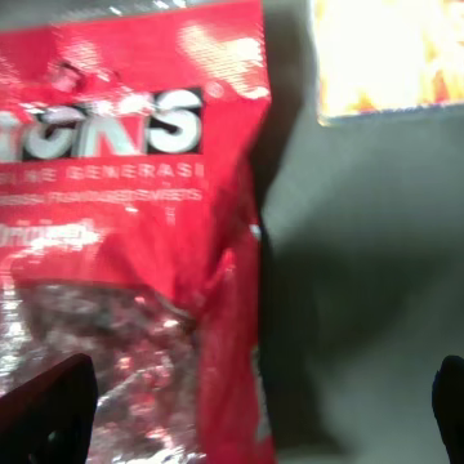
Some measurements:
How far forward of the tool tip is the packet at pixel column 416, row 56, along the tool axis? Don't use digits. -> four centimetres
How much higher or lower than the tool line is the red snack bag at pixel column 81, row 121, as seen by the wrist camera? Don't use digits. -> up: five centimetres
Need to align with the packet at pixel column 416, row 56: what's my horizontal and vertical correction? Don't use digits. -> right: four centimetres, up: seven centimetres
